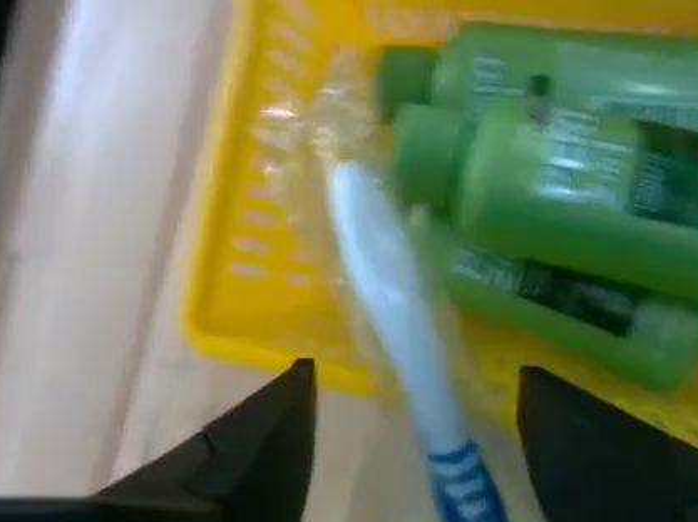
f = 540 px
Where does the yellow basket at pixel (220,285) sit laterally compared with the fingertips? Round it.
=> left: 5 centimeters
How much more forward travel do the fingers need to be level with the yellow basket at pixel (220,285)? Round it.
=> roughly 3 centimeters
